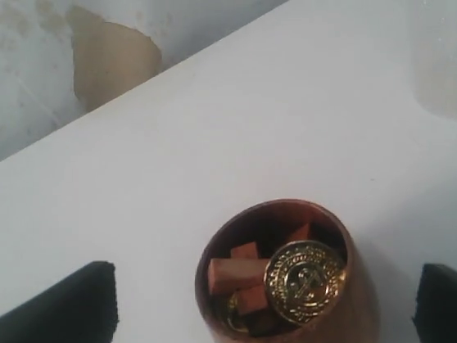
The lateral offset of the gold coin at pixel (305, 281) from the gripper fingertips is 1.5 centimetres to the right.
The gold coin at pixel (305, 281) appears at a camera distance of 15.4 centimetres.
